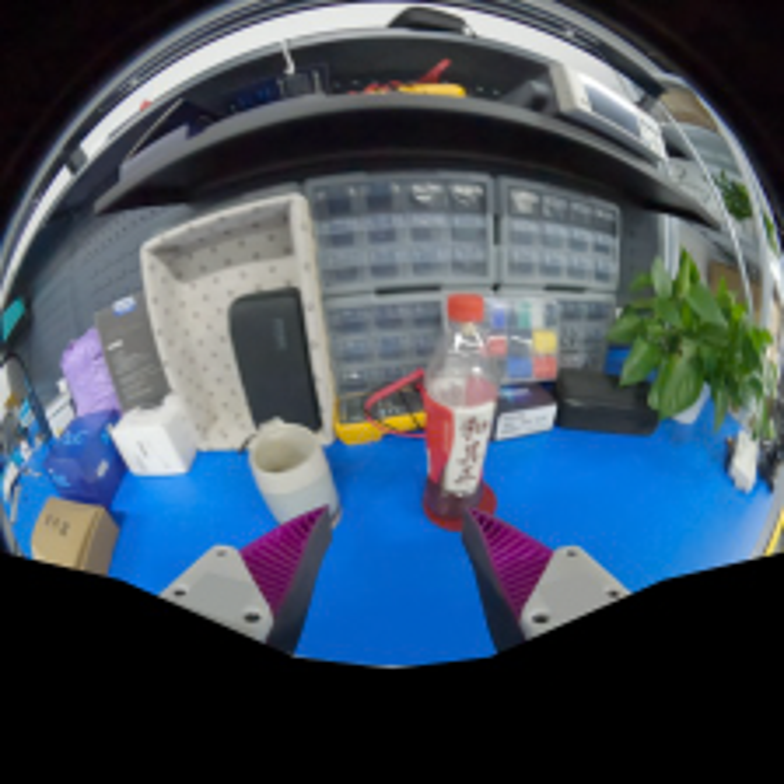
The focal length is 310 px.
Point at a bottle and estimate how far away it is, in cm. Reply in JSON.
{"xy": [460, 379], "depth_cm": 22.2}
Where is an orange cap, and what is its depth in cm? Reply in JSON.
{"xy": [460, 306], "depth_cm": 21.4}
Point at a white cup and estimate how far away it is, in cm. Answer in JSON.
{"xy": [285, 446], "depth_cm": 31.6}
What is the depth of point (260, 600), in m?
0.067
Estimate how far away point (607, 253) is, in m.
0.415
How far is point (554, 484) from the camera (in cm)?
34.0
